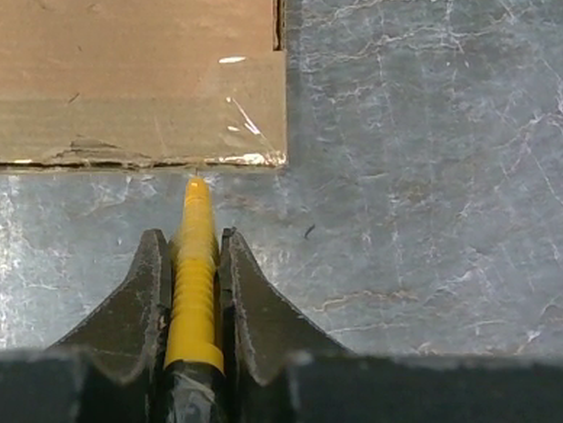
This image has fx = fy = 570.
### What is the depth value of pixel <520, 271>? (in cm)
I'd say 25.4 cm.

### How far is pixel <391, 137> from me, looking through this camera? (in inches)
Approximately 9.5 in.

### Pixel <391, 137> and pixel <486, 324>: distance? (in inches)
Close to 3.5 in.

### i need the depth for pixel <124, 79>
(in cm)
That's 19.2 cm.

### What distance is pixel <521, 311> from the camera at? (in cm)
Estimated at 25.4 cm.

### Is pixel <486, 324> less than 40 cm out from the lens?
Yes.

